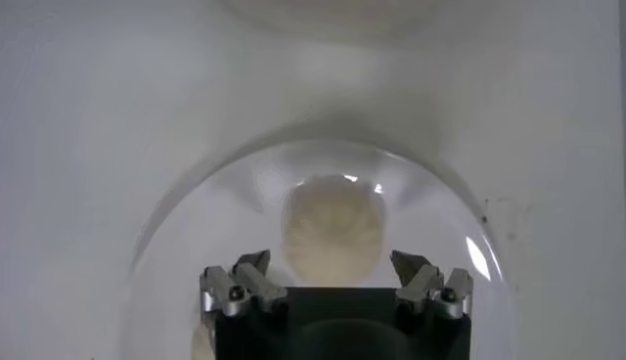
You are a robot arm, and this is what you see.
**Question:** The surface at [606, 254] from the surface at [493, 113], distance in metres? Roughly is fine. Reply in plain English.
**Answer:** My estimate is 0.17 m.

**Question:** what depth is the surface at [182, 196] at
In metres, please. Roughly is fine. Reply in plain English.
**Answer:** It's 0.26 m away.

**Question:** Tell me the distance between the camera and the surface at [493, 113]. In metres, please. Roughly is fine. Reply in plain English.
**Answer:** I'd estimate 0.29 m.

**Question:** camera to the surface at [251, 117] distance pls
In metres, please. Roughly is fine. Reply in plain English.
**Answer:** Somewhere near 0.27 m.

**Question:** Please tell me the depth of the surface at [406, 50] as seen from the camera. In metres, please. Roughly is fine. Reply in plain English.
**Answer:** The camera is 0.29 m from the surface at [406, 50].

